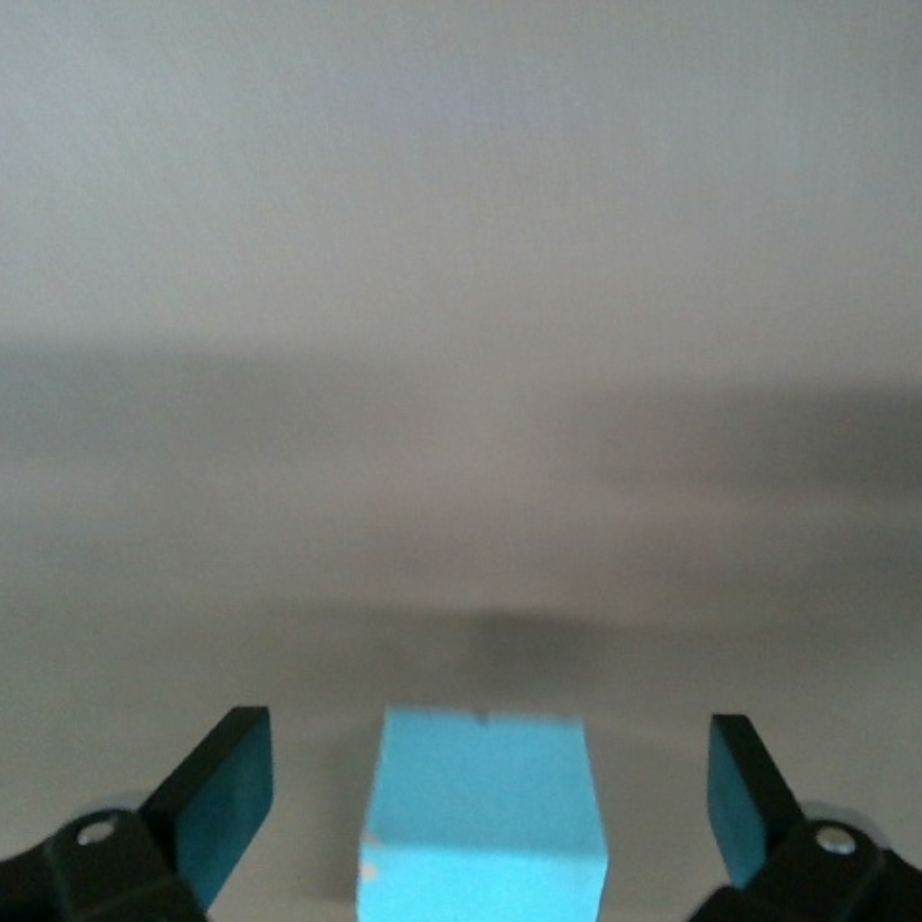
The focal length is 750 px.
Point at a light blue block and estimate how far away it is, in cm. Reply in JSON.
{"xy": [486, 817], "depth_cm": 14.9}
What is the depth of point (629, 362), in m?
0.198
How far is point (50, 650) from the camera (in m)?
0.214
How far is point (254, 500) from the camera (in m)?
0.204
